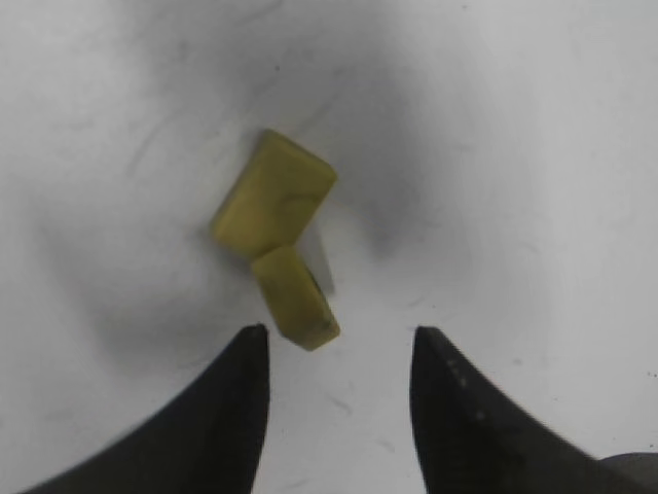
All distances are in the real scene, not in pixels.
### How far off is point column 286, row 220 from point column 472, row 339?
Measured in 3D, the distance from point column 472, row 339 to point column 286, row 220 is 3.6 inches.

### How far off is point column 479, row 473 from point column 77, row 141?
Measured in 3D, the distance from point column 77, row 141 to point column 479, row 473 is 4.4 inches.

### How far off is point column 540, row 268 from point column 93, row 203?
Measured in 3D, the distance from point column 93, row 203 to point column 540, row 268 is 5.6 inches.

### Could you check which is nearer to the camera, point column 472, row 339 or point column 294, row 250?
Of point column 294, row 250 and point column 472, row 339, the one nearer the lens is point column 294, row 250.

